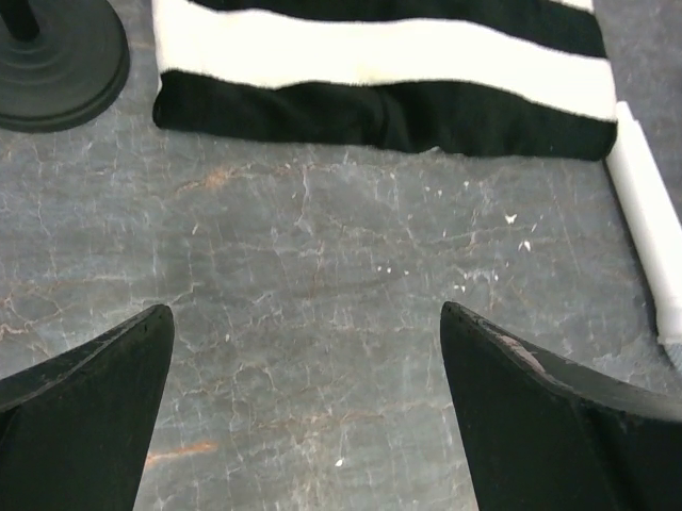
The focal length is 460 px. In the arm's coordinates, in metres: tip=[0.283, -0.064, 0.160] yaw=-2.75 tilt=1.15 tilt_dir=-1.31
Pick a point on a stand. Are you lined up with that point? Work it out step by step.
Stand: pixel (26, 59)
Spot straight below the gripper: (244, 344)
Gap right in the image ≈ -0.137 m
Gap up in the image ≈ 0.164 m
Image right, in the arm's axes = (cos(yaw), sin(yaw)) = (cos(-2.75), sin(-2.75)) = (-0.924, -0.382)
Image up, in the arm's axes = (-sin(yaw), cos(yaw)) = (0.382, -0.924)
Move = gap right × image right + gap up × image up = -0.137 × (-0.924, -0.382) + 0.164 × (0.382, -0.924) = (0.189, -0.099) m
Goal = tip + move = (0.283, -0.064) + (0.189, -0.099) = (0.472, -0.163) m
Length of the move = √(0.189² + (-0.099)²) = 0.213 m
Lined up (within 0.02 m)? 0.213 ≥ 0.02, so no
